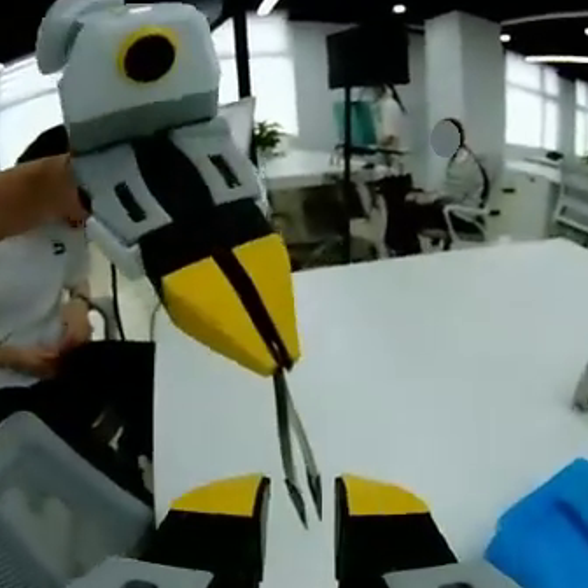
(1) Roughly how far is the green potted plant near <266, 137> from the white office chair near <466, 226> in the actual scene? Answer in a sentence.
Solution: From the green potted plant near <266, 137> to the white office chair near <466, 226> it is 175.9 centimetres.
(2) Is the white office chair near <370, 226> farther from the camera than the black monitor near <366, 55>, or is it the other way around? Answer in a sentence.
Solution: Of the two, the white office chair near <370, 226> and the black monitor near <366, 55>, the farther is the white office chair.
